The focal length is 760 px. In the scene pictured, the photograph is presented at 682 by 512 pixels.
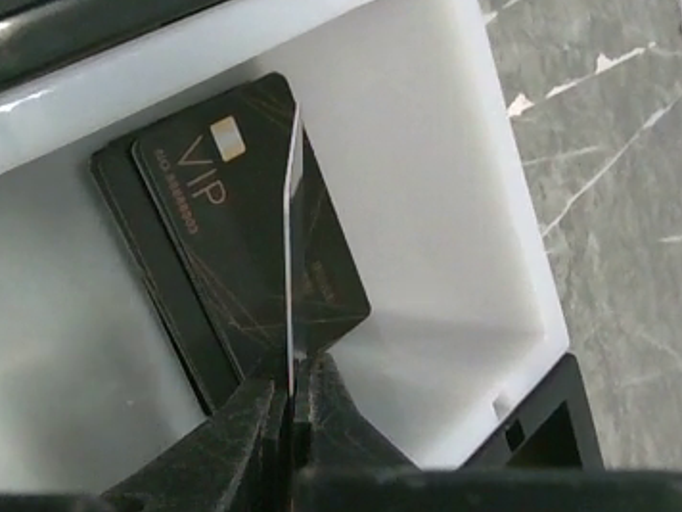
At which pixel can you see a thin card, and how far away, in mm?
[292,259], 230 mm

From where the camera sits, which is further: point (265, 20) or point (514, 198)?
point (514, 198)

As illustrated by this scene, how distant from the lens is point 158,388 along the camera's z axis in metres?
0.215

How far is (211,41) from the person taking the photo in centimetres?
13.4

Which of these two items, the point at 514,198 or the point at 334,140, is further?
the point at 334,140

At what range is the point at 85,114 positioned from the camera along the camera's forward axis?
0.120m

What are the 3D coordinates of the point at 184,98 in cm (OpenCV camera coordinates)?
(-4.3, -4.4, 21.0)

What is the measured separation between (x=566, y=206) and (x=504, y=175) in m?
0.172

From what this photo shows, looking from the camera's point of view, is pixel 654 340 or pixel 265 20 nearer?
pixel 265 20

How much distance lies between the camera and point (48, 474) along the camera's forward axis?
195 mm

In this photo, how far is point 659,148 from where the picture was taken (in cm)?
41.1

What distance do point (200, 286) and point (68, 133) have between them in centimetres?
10.0

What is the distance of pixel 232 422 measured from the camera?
4.09 inches

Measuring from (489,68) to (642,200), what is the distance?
24.9cm

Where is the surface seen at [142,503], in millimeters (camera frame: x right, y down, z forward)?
(-20, 25, 76)

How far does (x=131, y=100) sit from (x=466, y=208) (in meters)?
0.105

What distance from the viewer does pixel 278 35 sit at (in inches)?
5.65

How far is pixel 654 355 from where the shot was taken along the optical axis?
0.418m
